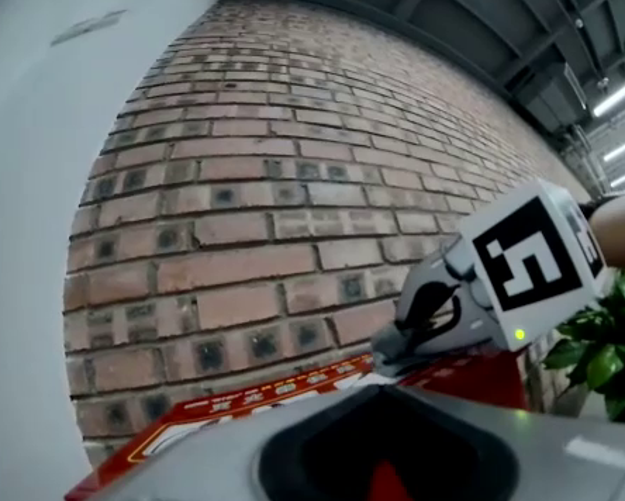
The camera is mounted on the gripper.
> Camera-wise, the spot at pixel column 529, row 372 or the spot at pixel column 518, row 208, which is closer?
The spot at pixel column 518, row 208
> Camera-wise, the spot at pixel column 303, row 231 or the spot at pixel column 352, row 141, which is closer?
The spot at pixel column 303, row 231
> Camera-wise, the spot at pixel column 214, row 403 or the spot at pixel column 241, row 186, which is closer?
The spot at pixel column 214, row 403
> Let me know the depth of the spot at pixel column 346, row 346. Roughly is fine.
29 centimetres
